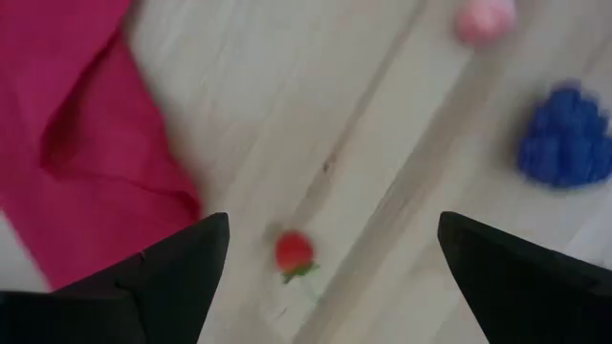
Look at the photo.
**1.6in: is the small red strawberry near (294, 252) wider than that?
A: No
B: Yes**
A

